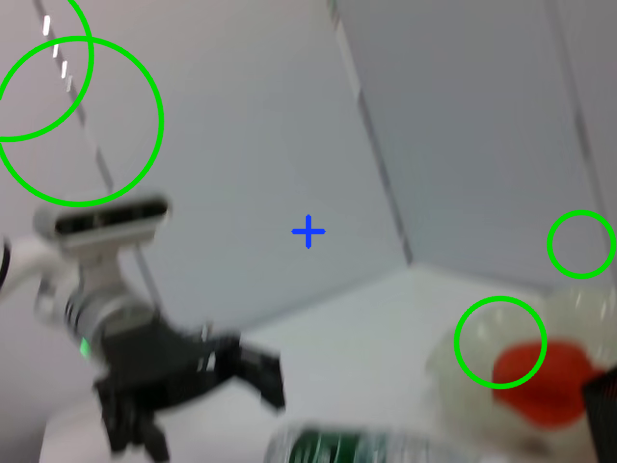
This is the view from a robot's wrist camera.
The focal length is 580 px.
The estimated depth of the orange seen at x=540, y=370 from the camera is 425 millimetres.
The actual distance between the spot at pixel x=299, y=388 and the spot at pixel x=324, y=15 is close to 560 millimetres.
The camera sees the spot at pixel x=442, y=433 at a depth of 479 millimetres.
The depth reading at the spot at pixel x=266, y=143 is 880 millimetres.
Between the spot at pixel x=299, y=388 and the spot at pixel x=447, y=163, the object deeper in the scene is the spot at pixel x=447, y=163.
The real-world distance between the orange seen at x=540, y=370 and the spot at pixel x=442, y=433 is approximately 103 millimetres.
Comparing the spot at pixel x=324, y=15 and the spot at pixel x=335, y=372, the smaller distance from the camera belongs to the spot at pixel x=335, y=372.
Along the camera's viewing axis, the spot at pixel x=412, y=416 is 519 millimetres out.
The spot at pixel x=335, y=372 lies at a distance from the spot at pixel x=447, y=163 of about 317 millimetres.
